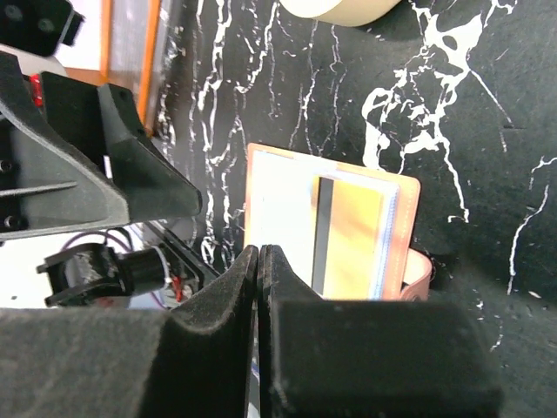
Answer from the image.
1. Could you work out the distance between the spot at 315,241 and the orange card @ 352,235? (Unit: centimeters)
Around 3.4 centimetres, point to point.
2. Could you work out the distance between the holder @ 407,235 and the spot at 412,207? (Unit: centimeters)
Around 1.7 centimetres, point to point.
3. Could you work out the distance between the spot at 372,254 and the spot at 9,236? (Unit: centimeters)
Around 19.8 centimetres, point to point.
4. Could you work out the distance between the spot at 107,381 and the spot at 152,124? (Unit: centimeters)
Around 49.1 centimetres, point to point.
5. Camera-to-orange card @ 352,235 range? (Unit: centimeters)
It's roughly 21.8 centimetres from the lens.
